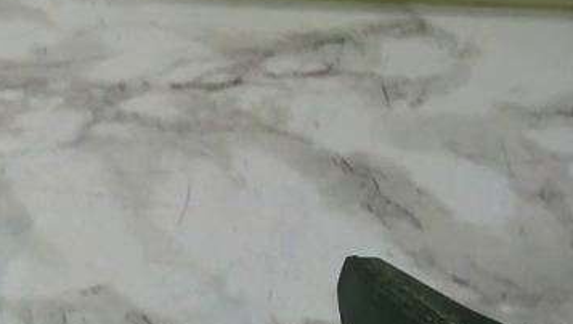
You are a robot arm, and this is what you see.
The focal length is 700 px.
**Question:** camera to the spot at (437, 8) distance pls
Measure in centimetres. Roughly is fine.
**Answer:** Approximately 35 centimetres

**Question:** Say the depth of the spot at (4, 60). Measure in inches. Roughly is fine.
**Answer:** Approximately 11 inches

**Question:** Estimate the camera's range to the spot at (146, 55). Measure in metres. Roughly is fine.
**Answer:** Approximately 0.30 metres

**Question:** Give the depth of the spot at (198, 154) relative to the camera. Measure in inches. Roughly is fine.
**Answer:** Approximately 11 inches

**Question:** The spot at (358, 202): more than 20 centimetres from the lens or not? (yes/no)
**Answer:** Yes

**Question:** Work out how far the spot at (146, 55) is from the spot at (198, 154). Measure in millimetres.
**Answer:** Approximately 60 millimetres

